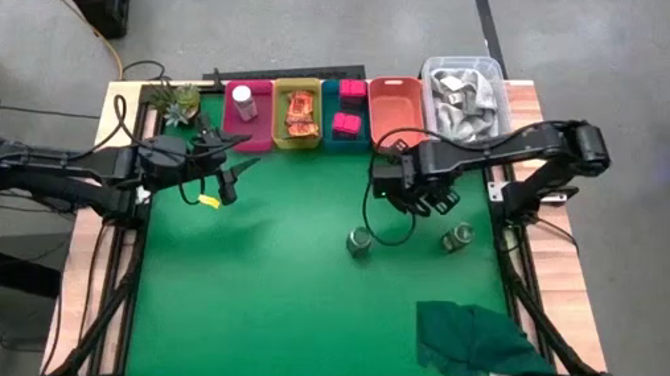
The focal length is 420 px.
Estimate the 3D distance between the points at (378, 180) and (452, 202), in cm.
19.6
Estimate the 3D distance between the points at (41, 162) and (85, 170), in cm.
7.0
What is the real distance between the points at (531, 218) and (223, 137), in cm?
67.8
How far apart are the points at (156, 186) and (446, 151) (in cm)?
51.3
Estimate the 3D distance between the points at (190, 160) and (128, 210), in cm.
25.5
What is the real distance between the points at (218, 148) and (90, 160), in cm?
22.2
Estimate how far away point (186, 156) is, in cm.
77.3
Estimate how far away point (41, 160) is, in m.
0.711
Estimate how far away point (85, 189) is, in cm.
86.6
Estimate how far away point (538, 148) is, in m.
0.655
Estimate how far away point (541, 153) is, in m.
0.659
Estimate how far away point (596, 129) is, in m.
0.681
